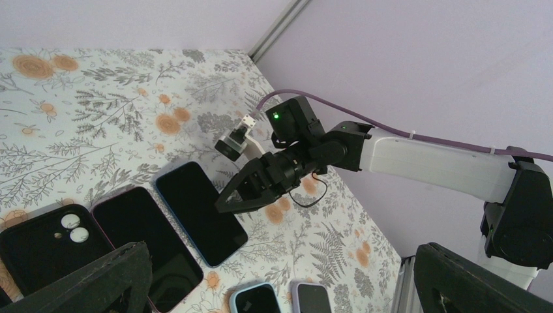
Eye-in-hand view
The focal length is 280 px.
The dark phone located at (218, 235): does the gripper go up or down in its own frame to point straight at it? It's down in the gripper's frame.
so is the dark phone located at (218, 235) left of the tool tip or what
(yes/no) yes
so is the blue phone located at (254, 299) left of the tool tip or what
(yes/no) yes
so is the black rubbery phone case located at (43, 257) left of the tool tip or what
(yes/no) yes
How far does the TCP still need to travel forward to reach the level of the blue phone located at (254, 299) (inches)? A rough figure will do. Looks like 8 inches.
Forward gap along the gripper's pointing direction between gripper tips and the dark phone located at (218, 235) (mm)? Approximately 246 millimetres.
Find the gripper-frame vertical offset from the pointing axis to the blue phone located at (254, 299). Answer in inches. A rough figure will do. The gripper should go 11 inches down.
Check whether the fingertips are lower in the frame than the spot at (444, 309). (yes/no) No.
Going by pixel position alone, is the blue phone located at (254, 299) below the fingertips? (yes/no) Yes.
